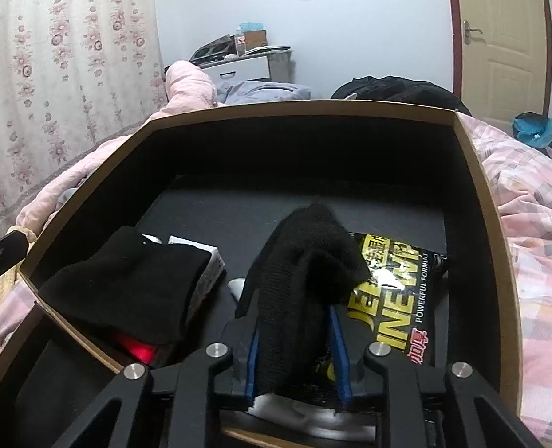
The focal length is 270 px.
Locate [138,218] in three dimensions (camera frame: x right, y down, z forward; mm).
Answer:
(-193, -9, 350)

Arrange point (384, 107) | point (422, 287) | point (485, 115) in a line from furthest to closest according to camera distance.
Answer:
point (485, 115), point (384, 107), point (422, 287)

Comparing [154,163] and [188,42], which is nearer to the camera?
[154,163]

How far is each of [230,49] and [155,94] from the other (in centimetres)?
75.7

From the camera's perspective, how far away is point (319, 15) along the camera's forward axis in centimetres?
179.0

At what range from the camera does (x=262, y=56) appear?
177.2cm

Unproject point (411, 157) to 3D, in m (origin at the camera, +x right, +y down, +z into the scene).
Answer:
(0.140, -0.070, 0.255)

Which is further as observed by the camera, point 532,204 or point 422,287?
point 532,204

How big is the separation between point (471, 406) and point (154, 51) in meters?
2.712

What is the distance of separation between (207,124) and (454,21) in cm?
238.5

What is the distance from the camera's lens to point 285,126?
283 millimetres

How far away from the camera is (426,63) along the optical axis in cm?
173.6

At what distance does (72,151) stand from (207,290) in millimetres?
1847

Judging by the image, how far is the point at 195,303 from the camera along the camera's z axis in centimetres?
22.0

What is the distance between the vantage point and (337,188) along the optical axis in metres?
0.298

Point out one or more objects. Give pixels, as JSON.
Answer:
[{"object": "cardboard box", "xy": [482, 212]}]

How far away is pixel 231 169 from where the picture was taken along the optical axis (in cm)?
35.4

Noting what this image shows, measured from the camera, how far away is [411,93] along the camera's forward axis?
2.827 feet
